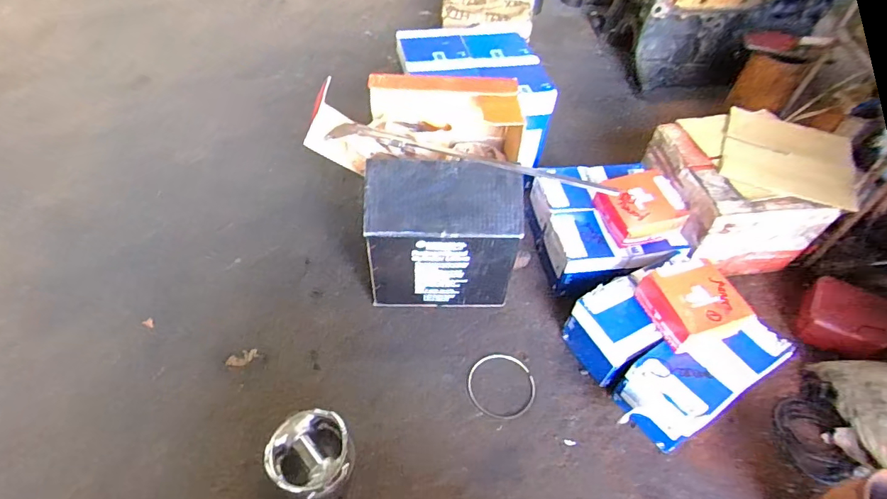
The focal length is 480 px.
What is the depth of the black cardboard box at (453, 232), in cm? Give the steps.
Opposite edges: (362, 228), (524, 228)
True size ~ 24.5 cm
Size in pixels = 524 - 362 = 162 px
Depth = focal length * true size / size in pixels = 480 * 24.5 / 162 = 72.6 cm
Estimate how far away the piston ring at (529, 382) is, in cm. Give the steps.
Opposite edges: (465, 387), (536, 387)
True size ~ 10.4 cm
Size in pixels = 536 - 465 = 71 px
Depth = focal length * true size / size in pixels = 480 * 10.4 / 71 = 70.3 cm
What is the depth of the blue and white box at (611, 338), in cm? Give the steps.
Opposite edges: (572, 355), (642, 308)
True size ~ 12.5 cm
Size in pixels = sqrt((642 - 572)**2 + (355 - 308)**2) = 84 px
Depth = focal length * true size / size in pixels = 480 * 12.5 / 84 = 71.4 cm
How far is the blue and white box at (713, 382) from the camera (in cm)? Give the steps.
Opposite edges: (620, 423), (754, 316)
True size ~ 23.5 cm
Size in pixels = sqrt((754 - 620)**2 + (423 - 316)**2) = 171 px
Depth = focal length * true size / size in pixels = 480 * 23.5 / 171 = 66.0 cm
